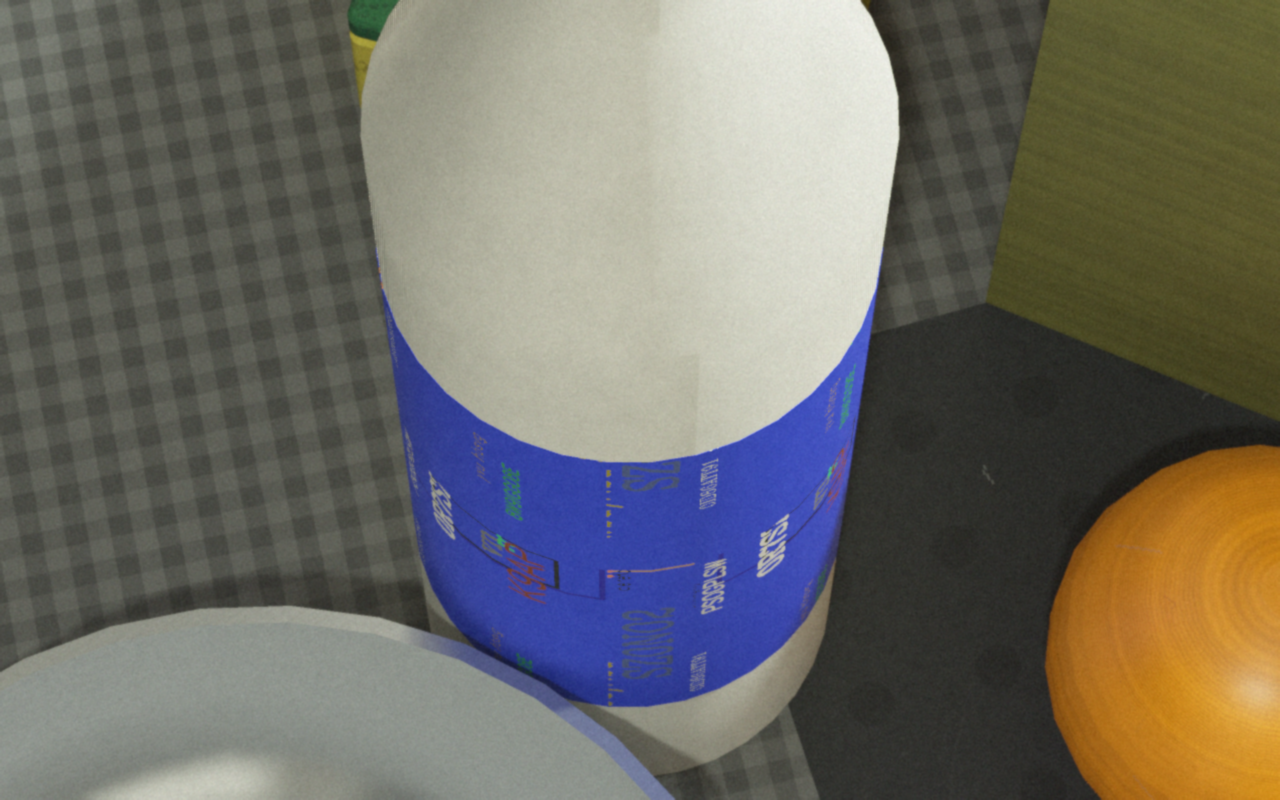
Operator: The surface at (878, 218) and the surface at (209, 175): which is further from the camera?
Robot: The surface at (209, 175).
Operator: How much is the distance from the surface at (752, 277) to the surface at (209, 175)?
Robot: Approx. 24.8cm.
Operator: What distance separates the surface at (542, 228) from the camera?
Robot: Approx. 48.5cm.
